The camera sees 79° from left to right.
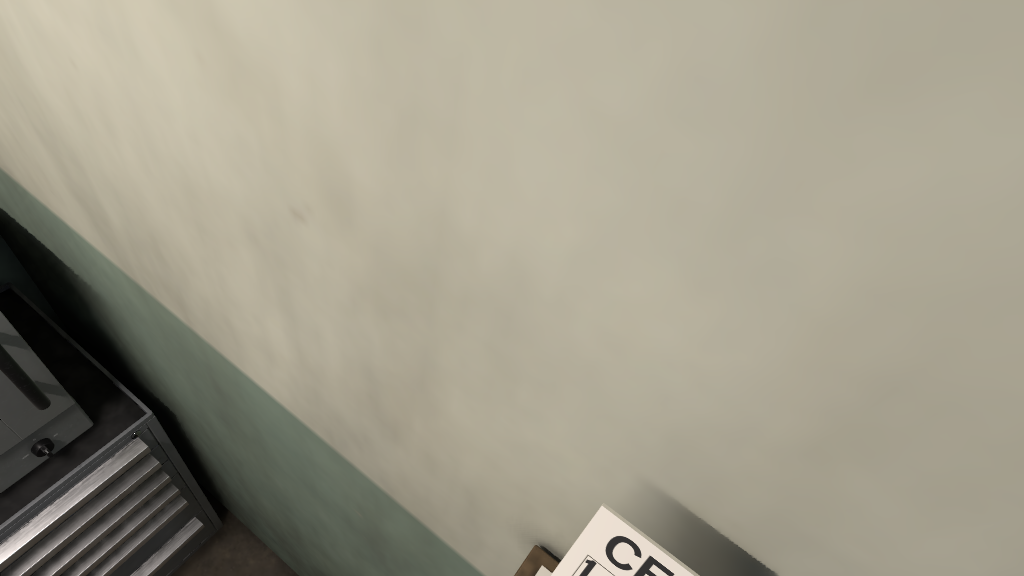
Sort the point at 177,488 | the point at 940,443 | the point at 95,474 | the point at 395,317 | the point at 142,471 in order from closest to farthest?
the point at 940,443, the point at 395,317, the point at 95,474, the point at 142,471, the point at 177,488

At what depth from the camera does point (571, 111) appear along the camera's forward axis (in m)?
0.263

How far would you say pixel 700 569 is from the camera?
42.9 centimetres

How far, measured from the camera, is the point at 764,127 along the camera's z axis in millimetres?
218

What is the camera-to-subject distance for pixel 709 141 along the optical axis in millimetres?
233

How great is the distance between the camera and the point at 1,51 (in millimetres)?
649

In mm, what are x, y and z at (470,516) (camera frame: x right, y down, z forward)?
(-43, 237, 646)

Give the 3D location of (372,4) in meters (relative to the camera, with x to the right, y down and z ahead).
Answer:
(-0.066, -0.134, 0.294)

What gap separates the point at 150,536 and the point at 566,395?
1595 millimetres

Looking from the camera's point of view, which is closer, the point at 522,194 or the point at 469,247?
the point at 522,194

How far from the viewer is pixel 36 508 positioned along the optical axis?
1.209m

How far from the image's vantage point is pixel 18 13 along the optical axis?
56.0 cm

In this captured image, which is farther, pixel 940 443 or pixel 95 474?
pixel 95 474

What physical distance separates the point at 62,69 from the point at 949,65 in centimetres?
68.8

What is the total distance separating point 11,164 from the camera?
0.925 meters

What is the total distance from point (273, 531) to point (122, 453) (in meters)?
0.485

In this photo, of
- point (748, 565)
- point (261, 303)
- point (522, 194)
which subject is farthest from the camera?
point (261, 303)

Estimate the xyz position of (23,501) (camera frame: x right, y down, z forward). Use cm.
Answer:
(-94.6, 41.3, 120.4)

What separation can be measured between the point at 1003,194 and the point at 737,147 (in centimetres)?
8.0

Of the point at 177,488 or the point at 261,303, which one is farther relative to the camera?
the point at 177,488

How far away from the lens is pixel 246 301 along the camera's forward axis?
661mm

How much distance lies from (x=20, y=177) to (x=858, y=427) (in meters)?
1.141

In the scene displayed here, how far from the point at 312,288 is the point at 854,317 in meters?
0.424
